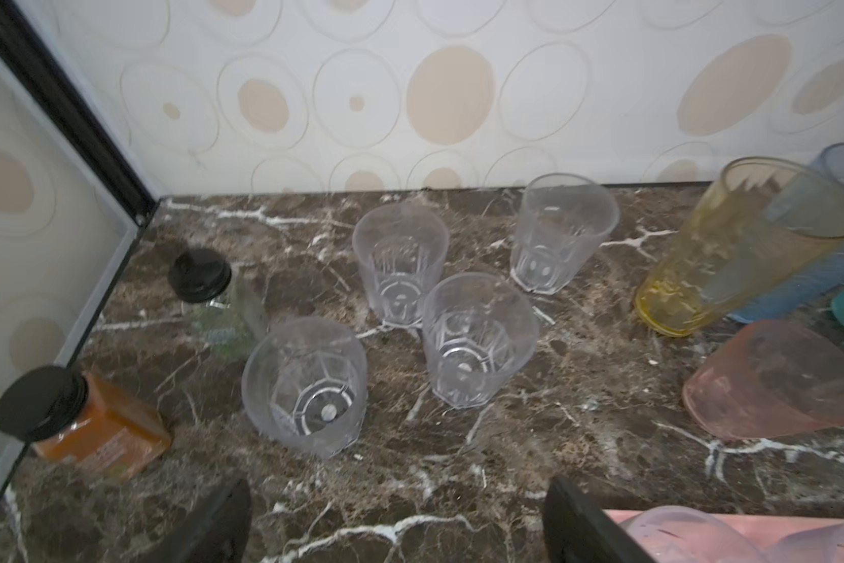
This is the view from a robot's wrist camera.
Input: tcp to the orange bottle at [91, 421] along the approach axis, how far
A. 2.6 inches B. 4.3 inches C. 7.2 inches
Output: B.
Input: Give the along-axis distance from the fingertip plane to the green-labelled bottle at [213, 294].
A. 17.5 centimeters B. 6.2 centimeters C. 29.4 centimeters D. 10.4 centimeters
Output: A.
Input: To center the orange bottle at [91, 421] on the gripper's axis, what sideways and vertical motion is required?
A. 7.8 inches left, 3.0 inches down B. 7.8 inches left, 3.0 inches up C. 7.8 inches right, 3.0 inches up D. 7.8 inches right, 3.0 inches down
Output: A.
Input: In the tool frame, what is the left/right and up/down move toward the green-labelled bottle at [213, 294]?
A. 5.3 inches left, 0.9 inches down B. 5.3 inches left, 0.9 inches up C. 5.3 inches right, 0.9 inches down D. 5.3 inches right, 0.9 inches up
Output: A.
